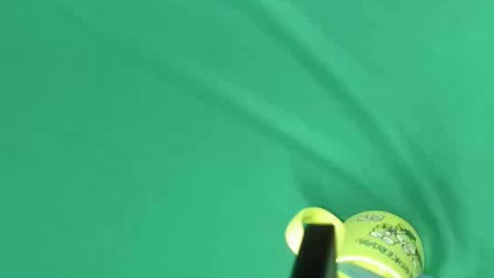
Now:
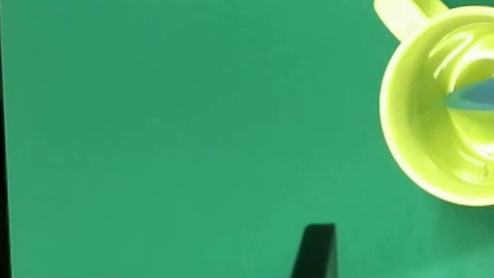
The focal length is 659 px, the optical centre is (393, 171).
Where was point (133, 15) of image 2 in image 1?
[82, 209]
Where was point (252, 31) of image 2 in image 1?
[185, 219]
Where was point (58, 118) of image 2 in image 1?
out of view
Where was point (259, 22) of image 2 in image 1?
[189, 213]
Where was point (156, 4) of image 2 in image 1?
[102, 201]
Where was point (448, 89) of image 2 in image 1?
hidden
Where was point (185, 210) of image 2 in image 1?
out of view
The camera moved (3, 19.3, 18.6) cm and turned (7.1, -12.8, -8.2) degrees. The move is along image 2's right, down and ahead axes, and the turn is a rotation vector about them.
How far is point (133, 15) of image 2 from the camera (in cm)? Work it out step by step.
In image 1: (82, 209)
Lens distortion: small
Without the rotation = (82, 209) rotated by (-7.1, 12.8, 8.2) degrees = (237, 254)
Parallax in y = 254 − 15 = 239 px
Pixels from centre = 254 − 171 = 83 px
Depth = (focal length × move down − pixels from centre × move ahead) ÷ parallax = (659 × 19.3 − 83 × 18.6) ÷ 239 = (12718.7 − 1543.8) ÷ 239 = 11174.9 ÷ 239 = 46.8 cm
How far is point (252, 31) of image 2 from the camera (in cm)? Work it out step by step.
In image 1: (185, 219)
Lens distortion: small
Without the rotation = (185, 219) rotated by (-7.1, 12.8, 8.2) degrees = (326, 279)
Parallax in y = 279 − 31 = 248 px
Pixels from centre = 279 − 171 = 108 px
Depth = (focal length × move down − pixels from centre × move ahead) ÷ parallax = (659 × 19.3 − 108 × 18.6) ÷ 248 = (12718.7 − 2008.8) ÷ 248 = 10709.9 ÷ 248 = 43.2 cm
